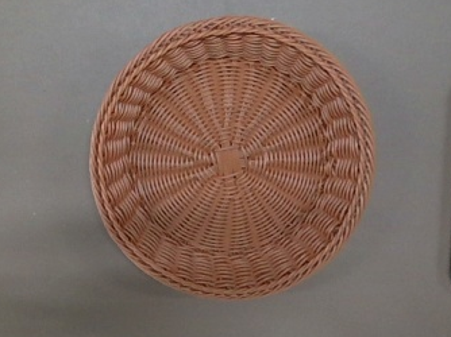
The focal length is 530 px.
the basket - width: 28.8 cm.
